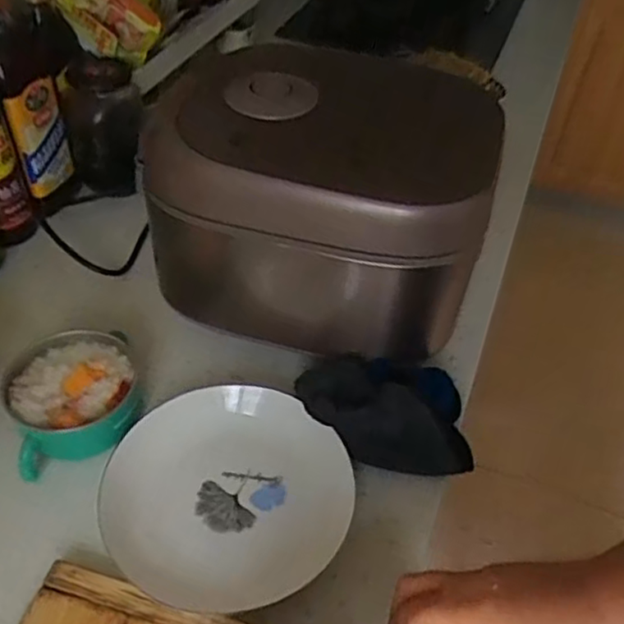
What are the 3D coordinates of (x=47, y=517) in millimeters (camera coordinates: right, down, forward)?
(-217, 168, 531)

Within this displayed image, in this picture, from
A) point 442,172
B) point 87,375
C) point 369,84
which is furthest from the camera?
point 442,172

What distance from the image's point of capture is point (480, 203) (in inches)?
20.42

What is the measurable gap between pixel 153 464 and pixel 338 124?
40.7 cm

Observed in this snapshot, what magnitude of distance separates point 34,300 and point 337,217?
1.380ft

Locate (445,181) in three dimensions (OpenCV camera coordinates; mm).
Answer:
(155, -151, 755)

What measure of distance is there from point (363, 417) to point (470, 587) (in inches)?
8.32

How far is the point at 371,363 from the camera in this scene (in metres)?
0.58

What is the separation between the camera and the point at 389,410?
546 millimetres

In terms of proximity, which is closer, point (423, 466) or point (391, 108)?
point (423, 466)

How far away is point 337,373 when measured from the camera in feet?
1.91

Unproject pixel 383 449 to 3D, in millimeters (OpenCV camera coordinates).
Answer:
(61, 117, 552)

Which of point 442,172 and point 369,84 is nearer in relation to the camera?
point 369,84

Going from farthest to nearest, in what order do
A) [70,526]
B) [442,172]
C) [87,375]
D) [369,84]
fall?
[442,172] → [369,84] → [87,375] → [70,526]

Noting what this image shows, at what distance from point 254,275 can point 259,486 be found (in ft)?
0.67

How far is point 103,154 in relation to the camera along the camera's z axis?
32.04 inches

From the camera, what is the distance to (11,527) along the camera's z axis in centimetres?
52.8

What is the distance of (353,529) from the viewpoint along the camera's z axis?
0.54 m

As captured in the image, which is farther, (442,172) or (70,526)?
(442,172)

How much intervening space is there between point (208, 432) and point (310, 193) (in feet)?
0.73

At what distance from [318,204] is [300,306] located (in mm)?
168

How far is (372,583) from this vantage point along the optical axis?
506mm

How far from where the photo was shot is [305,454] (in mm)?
553
